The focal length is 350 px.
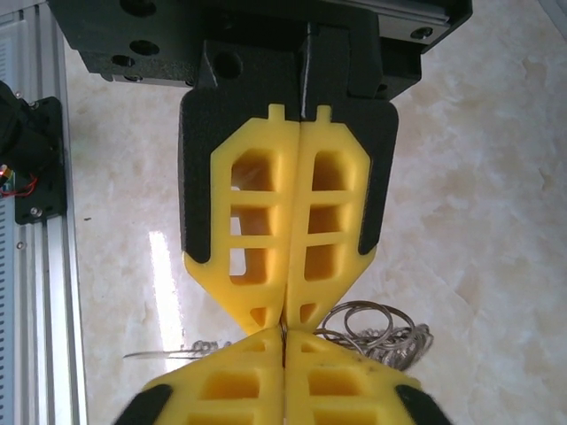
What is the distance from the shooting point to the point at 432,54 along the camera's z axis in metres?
0.482

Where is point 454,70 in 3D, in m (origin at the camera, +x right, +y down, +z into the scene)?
(0.233, -0.198, 0.469)

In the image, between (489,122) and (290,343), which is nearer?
(290,343)

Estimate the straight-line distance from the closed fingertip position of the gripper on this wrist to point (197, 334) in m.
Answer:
0.345

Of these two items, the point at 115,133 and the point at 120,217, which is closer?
the point at 120,217

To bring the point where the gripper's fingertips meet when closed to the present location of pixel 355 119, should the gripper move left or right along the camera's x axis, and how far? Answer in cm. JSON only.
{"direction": "right", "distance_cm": 1.7}

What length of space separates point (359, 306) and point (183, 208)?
345mm

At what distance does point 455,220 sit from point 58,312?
50.2 centimetres

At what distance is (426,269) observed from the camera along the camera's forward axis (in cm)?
39.7

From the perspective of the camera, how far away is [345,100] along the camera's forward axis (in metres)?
0.083

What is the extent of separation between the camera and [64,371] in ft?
1.355

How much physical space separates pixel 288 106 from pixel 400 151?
1.303ft

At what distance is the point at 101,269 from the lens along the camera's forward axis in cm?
44.6

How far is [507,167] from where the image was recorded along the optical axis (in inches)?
16.54

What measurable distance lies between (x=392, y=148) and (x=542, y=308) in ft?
1.284

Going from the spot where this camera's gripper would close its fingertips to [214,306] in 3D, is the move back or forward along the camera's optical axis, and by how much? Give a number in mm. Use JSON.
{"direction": "forward", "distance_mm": 320}

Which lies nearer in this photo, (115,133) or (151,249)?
(151,249)

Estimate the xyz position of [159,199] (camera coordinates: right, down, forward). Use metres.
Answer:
(-0.167, -0.022, 0.466)

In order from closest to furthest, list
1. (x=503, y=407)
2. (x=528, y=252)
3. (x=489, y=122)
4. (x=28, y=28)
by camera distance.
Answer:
(x=503, y=407) < (x=528, y=252) < (x=489, y=122) < (x=28, y=28)

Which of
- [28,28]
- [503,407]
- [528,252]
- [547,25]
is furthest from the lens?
[28,28]

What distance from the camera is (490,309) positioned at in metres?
0.376

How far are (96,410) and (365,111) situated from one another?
461 mm

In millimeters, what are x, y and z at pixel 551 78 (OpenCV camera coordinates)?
(348, -179, 448)

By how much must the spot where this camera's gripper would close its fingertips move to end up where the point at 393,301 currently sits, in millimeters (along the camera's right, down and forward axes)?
(123, 61, 297)

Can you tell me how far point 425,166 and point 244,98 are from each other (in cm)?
40.4

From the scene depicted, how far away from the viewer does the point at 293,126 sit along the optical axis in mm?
81

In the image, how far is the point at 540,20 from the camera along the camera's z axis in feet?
1.561
